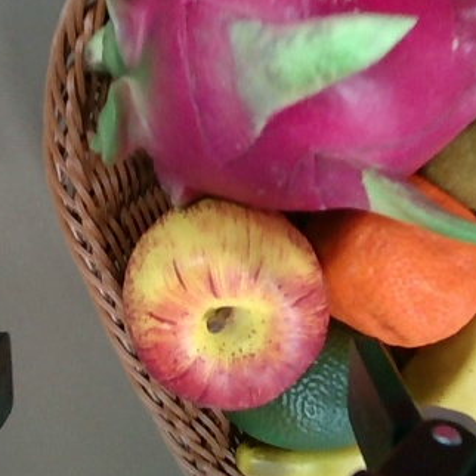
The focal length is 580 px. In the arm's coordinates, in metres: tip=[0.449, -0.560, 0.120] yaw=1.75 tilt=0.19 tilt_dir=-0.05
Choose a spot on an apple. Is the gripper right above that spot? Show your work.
Apple: pixel (228, 317)
Spot straight below the gripper: (187, 331)
Error right in the image ≈ 0.012 m
Error up in the image ≈ -0.001 m
Image right, in the arm's axes = (cos(yaw), sin(yaw)) = (cos(1.75), sin(1.75)) = (-0.178, 0.984)
Image up, in the arm's axes = (-sin(yaw), cos(yaw)) = (-0.984, -0.178)
Move = error right × image right + error up × image up = 0.012 × (-0.178, 0.984) + (-0.001) × (-0.984, -0.178) = (-0.001, 0.012) m
Goal = tip + move = (0.449, -0.560) + (-0.001, 0.012) = (0.448, -0.548) m
Distance to move = √((-0.001)² + 0.012²) = 0.012 m
Lined up (within 0.02 m)? 0.012 < 0.02, so yes
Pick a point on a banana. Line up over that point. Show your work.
Banana: pixel (470, 373)
Spot straight below the gripper: (187, 331)
Error right in the image ≈ 0.113 m
Error up in the image ≈ -0.053 m
Image right, in the arm's axes = (cos(yaw), sin(yaw)) = (cos(1.75), sin(1.75)) = (-0.178, 0.984)
Image up, in the arm's axes = (-sin(yaw), cos(yaw)) = (-0.984, -0.178)
Move = error right × image right + error up × image up = 0.113 × (-0.178, 0.984) + (-0.053) × (-0.984, -0.178) = (0.032, 0.121) m
Goal = tip + move = (0.449, -0.560) + (0.032, 0.121) = (0.481, -0.439) m
Distance to move = √(0.032² + 0.121²) = 0.125 m
Lined up already (within 0.02 m)? 0.125 ≥ 0.02, so no
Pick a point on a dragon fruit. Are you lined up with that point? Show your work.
Dragon fruit: pixel (303, 55)
Spot straight below the gripper: (187, 331)
Error right in the image ≈ 0.032 m
Error up in the image ≈ 0.090 m
Image right, in the arm's axes = (cos(yaw), sin(yaw)) = (cos(1.75), sin(1.75)) = (-0.178, 0.984)
Image up, in the arm's axes = (-sin(yaw), cos(yaw)) = (-0.984, -0.178)
Move = error right × image right + error up × image up = 0.032 × (-0.178, 0.984) + 0.090 × (-0.984, -0.178) = (-0.094, 0.015) m
Goal = tip + move = (0.449, -0.560) + (-0.094, 0.015) = (0.355, -0.545) m
Distance to move = √((-0.094)² + 0.015²) = 0.095 m
Lined up (within 0.02 m)? 0.095 ≥ 0.02, so no
